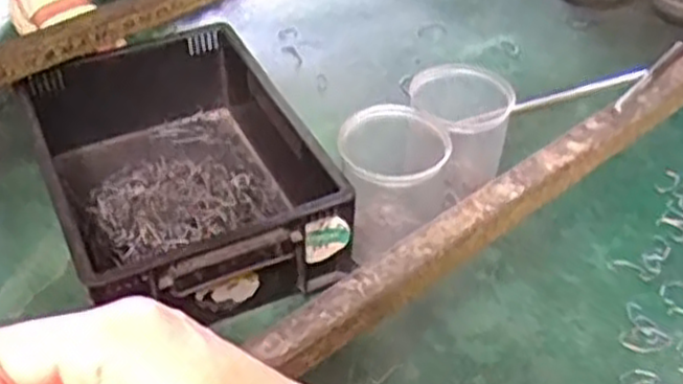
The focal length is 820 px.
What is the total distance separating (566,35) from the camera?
1.173 m

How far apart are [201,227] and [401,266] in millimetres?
261

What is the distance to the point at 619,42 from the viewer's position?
45.77 inches

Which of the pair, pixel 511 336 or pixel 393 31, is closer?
pixel 511 336

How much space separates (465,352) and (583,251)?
190 mm

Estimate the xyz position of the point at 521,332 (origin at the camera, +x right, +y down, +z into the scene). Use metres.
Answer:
(0.168, 0.131, 0.769)

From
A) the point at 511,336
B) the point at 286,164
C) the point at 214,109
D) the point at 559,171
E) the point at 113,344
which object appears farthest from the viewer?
the point at 214,109

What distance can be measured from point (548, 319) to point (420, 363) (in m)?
0.136

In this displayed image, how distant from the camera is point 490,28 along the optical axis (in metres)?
1.179

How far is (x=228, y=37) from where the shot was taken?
0.932 m

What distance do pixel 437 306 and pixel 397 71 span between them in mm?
418

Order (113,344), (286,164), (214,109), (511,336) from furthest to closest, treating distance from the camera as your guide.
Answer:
(214,109) → (286,164) → (511,336) → (113,344)

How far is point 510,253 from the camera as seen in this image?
2.752 ft

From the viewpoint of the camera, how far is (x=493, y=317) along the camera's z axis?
781 mm

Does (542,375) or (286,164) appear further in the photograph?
(286,164)

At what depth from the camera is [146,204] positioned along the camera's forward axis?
31.80 inches

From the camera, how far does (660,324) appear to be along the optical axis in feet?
2.531

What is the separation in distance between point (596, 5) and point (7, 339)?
1.132 metres

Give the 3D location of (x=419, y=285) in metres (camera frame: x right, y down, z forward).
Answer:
(0.059, 0.070, 0.618)

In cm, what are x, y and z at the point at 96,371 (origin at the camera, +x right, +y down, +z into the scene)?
(-6.6, 4.9, 22.2)

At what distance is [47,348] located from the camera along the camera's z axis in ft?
0.743

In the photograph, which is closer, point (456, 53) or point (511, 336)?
point (511, 336)

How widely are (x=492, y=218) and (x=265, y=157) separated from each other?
358 mm
